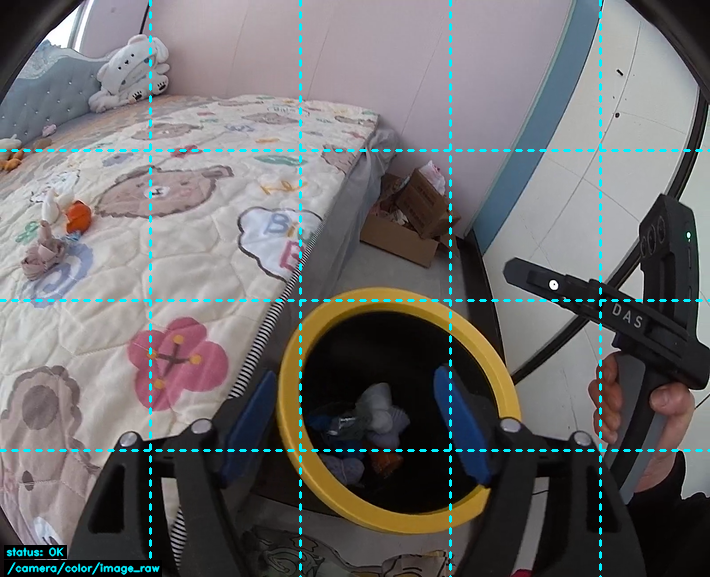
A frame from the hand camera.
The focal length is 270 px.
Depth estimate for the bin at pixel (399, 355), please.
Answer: The depth is 38.5 cm.
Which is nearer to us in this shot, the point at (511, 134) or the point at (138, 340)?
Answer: Closer: the point at (138, 340)
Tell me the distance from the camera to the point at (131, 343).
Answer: Depth: 16.4 cm.
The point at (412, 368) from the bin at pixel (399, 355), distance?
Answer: It comes to 3.2 cm.
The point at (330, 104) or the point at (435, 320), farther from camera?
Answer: The point at (330, 104), by depth.
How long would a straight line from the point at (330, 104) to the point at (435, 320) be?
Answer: They're about 147.4 cm apart.
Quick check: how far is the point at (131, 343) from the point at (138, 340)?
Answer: 0.7 cm or so.
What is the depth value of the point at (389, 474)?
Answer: Estimated at 38.0 cm.
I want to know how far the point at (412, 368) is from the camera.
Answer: The camera is 39.3 cm from the point at (412, 368).
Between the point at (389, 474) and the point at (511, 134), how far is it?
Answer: Around 167.7 cm.
